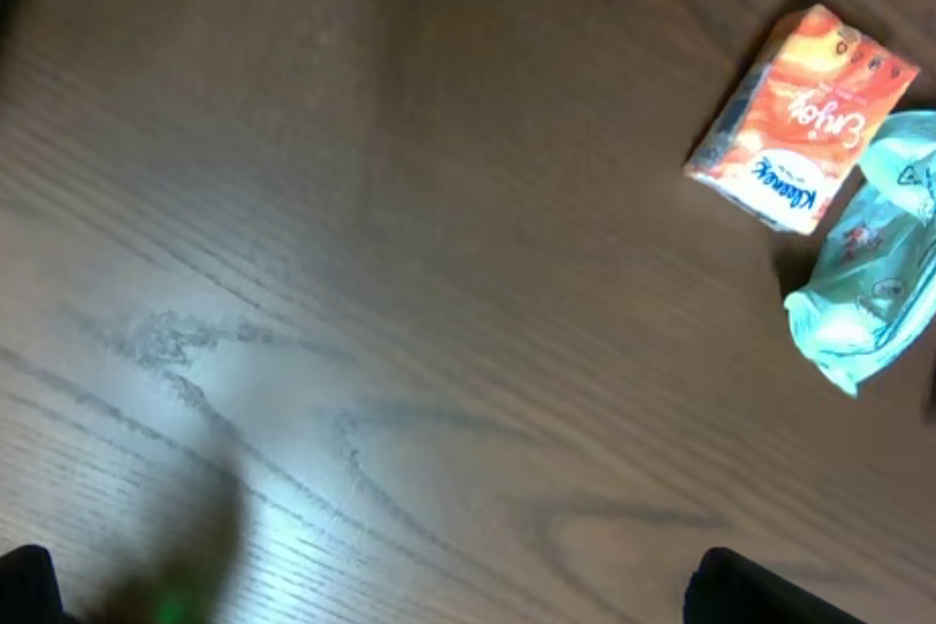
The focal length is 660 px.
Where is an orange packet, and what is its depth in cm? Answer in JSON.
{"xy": [823, 86], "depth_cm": 25.3}
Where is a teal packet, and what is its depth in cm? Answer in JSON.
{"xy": [914, 229], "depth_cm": 26.9}
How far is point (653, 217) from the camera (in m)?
0.295
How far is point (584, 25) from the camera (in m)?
0.272
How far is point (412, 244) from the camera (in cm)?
29.5
